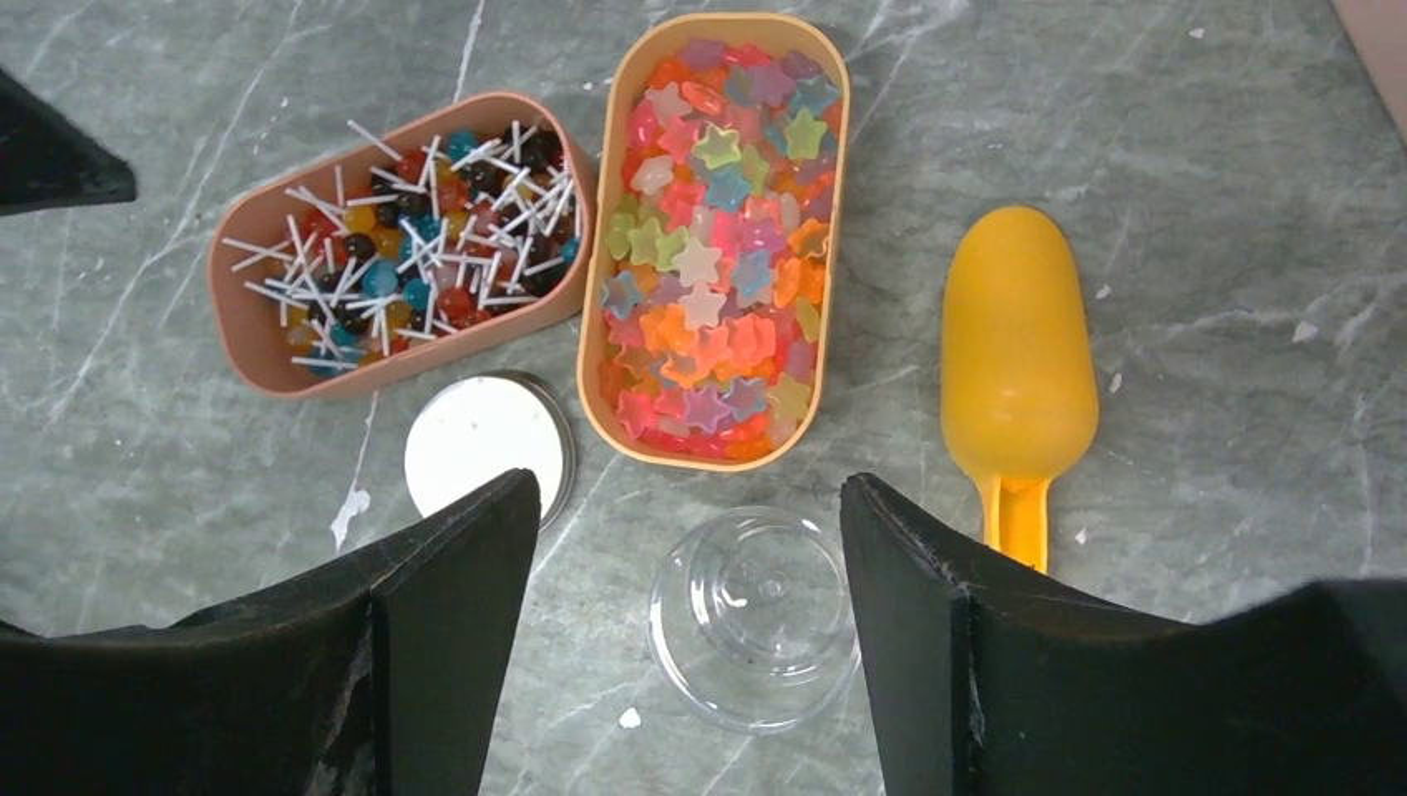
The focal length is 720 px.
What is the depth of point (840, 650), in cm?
32.0
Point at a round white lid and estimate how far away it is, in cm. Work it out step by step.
Location: (485, 438)
Opposite edges: (406, 439), (577, 451)
Apparent size = sqrt((577 - 406)^2 + (451 - 439)^2) = 171 px
Real size: about 8.6 cm
Distance = focal length * real size / apparent size = 720 * 8.6 / 171 = 36.2 cm
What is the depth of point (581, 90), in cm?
35.6
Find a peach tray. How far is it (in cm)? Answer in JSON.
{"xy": [251, 355], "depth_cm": 34.2}
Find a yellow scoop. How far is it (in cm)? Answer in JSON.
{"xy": [1017, 367], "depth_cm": 27.9}
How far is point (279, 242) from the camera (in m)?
0.36
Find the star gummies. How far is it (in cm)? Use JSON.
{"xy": [707, 257], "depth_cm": 30.5}
